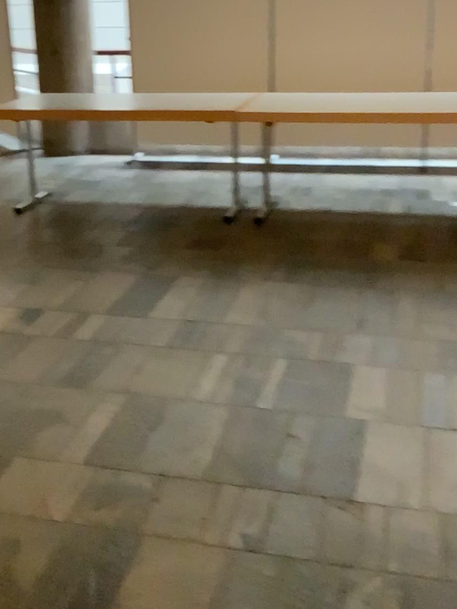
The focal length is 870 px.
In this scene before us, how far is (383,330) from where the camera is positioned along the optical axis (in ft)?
12.7

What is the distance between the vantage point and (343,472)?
111 inches

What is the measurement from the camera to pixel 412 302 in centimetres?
420

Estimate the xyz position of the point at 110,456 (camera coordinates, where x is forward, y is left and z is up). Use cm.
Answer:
(291, 39, -50)

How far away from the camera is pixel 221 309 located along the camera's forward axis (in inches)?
164

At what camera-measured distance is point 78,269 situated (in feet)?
15.5

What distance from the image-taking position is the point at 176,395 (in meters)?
3.34

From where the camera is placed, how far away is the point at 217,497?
268cm

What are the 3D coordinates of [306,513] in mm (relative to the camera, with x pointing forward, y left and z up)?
(2609, -223, -603)

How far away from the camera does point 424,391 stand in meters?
3.33

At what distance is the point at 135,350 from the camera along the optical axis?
3.74m

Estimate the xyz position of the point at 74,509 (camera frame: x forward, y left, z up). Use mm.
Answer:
(2624, 459, -608)
